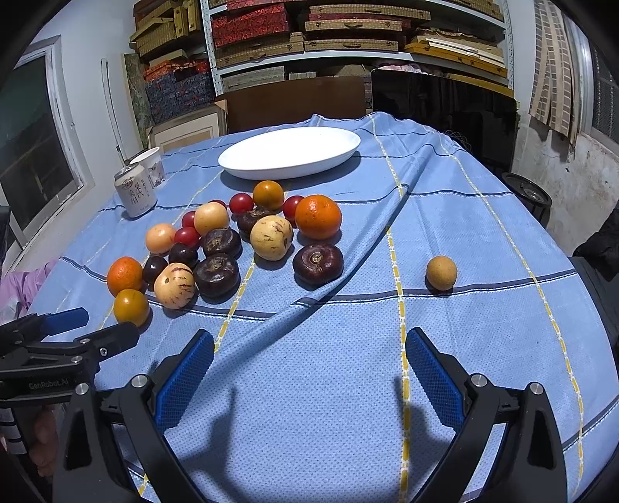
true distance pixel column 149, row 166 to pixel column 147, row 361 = 40 cm
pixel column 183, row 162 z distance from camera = 53 cm
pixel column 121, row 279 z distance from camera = 18 cm
